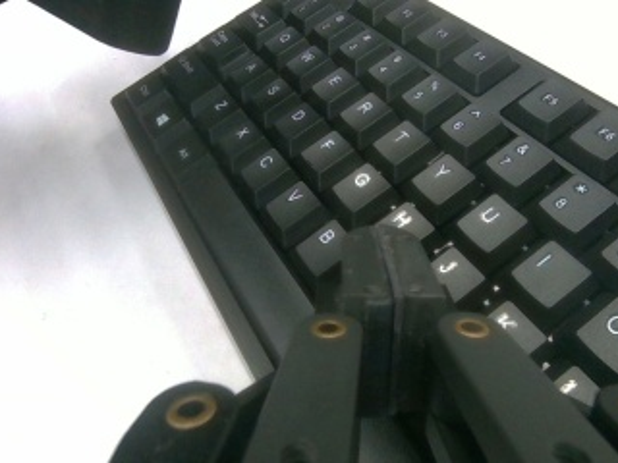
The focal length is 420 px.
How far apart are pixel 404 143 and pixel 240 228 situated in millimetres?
57

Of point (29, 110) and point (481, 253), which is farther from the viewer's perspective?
point (29, 110)

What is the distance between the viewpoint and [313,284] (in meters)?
0.116

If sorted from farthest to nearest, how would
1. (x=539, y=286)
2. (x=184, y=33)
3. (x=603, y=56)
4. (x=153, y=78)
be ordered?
(x=184, y=33) > (x=153, y=78) > (x=603, y=56) > (x=539, y=286)

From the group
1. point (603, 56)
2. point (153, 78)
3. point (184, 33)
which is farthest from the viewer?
point (184, 33)

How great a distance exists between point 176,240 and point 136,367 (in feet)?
0.152

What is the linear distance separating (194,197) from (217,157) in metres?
0.019

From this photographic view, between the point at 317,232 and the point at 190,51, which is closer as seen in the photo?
the point at 317,232

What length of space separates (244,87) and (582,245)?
5.00 inches

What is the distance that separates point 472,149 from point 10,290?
17.7 cm

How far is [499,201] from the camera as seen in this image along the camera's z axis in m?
0.109

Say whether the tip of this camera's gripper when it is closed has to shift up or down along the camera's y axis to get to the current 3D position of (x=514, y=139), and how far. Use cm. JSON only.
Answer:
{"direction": "up", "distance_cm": 3.3}

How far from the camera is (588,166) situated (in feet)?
0.356

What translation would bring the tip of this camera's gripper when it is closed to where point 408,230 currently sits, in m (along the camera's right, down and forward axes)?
(0.010, -0.007, 0.001)

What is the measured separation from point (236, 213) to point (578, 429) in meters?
0.108

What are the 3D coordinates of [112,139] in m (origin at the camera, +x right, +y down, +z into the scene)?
(-0.090, -0.042, 0.199)

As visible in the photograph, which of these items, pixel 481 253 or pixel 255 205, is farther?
pixel 255 205

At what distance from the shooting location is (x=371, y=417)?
3.03 inches

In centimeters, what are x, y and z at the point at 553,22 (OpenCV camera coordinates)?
(10.1, -8.7, 16.6)

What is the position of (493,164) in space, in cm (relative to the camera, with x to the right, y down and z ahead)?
(5.2, -1.9, 11.4)

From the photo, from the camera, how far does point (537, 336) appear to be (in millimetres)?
90

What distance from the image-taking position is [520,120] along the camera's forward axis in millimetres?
122

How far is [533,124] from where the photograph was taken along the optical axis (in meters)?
0.119

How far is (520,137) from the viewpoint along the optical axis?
4.56 inches

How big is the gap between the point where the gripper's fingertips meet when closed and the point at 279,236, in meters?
0.031

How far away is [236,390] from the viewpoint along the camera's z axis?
12.4 cm

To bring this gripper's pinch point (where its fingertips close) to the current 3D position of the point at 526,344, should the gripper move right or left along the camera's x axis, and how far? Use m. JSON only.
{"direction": "right", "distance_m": 0.032}
